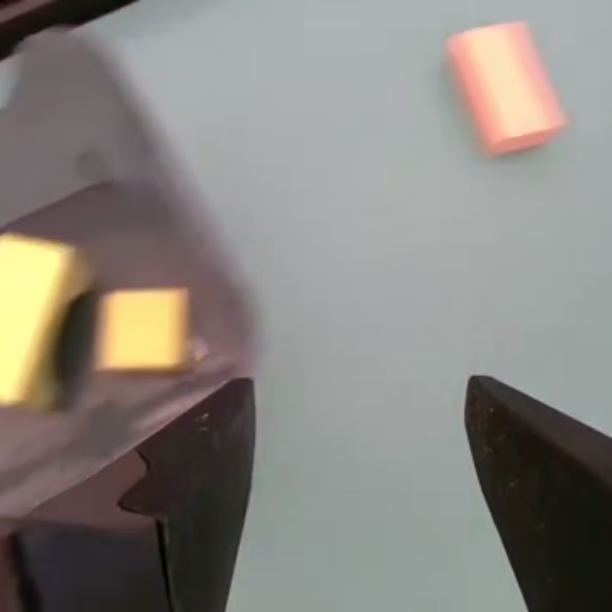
With respect to the fingers, the salmon pink block is located on the right.
